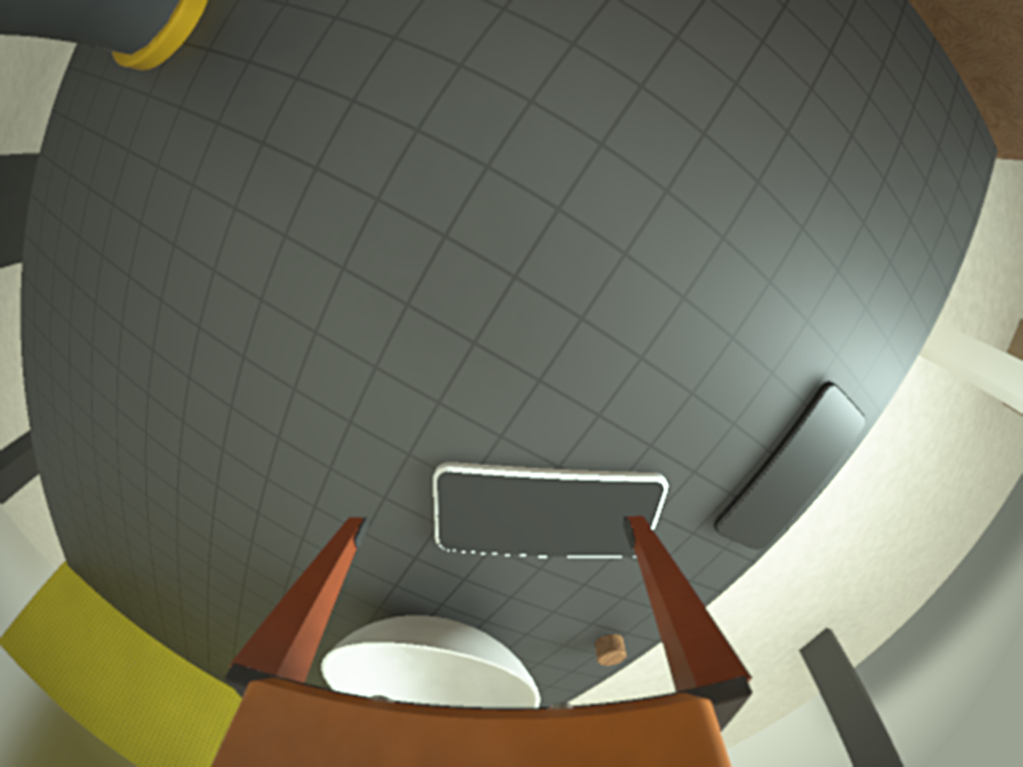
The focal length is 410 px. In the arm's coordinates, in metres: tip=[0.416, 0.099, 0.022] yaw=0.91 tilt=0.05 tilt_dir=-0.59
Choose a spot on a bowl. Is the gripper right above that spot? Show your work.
Bowl: at (427, 665)
Spot straight below the gripper: (501, 405)
Gap right in the image: about -0.087 m
Gap up in the image: about -0.293 m
Image right, in the arm's axes = (cos(yaw), sin(yaw)) = (cos(0.91), sin(0.91)) = (0.614, 0.790)
Image up, in the arm's axes = (-sin(yaw), cos(yaw)) = (-0.790, 0.614)
Move = gap right * image right + gap up * image up = -0.087 * (0.614, 0.790) + (-0.293) * (-0.790, 0.614) = (0.178, -0.249) m
Goal = tip + move = (0.416, 0.099) + (0.178, -0.249) = (0.594, -0.150) m
Distance to move = sqrt(0.178^2 + (-0.249)^2) = 0.306 m
Lined up (within 0.02 m)? 0.306 >= 0.02, so no
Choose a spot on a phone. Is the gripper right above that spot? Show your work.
Phone: at (541, 510)
Spot straight below the gripper: (501, 405)
Gap right in the image: about 0.024 m
Gap up in the image: about -0.073 m
Image right, in the arm's axes = (cos(yaw), sin(yaw)) = (cos(0.91), sin(0.91)) = (0.614, 0.790)
Image up, in the arm's axes = (-sin(yaw), cos(yaw)) = (-0.790, 0.614)
Move = gap right * image right + gap up * image up = 0.024 * (0.614, 0.790) + (-0.073) * (-0.790, 0.614) = (0.072, -0.026) m
Goal = tip + move = (0.416, 0.099) + (0.072, -0.026) = (0.488, 0.073) m
Distance to move = sqrt(0.072^2 + (-0.026)^2) = 0.077 m
Lined up (within 0.02 m)? 0.077 >= 0.02, so no
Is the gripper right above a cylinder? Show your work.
Cylinder: at (609, 649)
Spot straight below the gripper: (501, 405)
Gap right in the image: about 0.089 m
Gap up in the image: about -0.241 m
Image right, in the arm's axes = (cos(yaw), sin(yaw)) = (cos(0.91), sin(0.91)) = (0.614, 0.790)
Image up, in the arm's axes = (-sin(yaw), cos(yaw)) = (-0.790, 0.614)
Move = gap right * image right + gap up * image up = 0.089 * (0.614, 0.790) + (-0.241) * (-0.790, 0.614) = (0.245, -0.078) m
Goal = tip + move = (0.416, 0.099) + (0.245, -0.078) = (0.661, 0.021) m
Distance to move = sqrt(0.245^2 + (-0.078)^2) = 0.257 m
Lined up (within 0.02 m)? 0.257 >= 0.02, so no
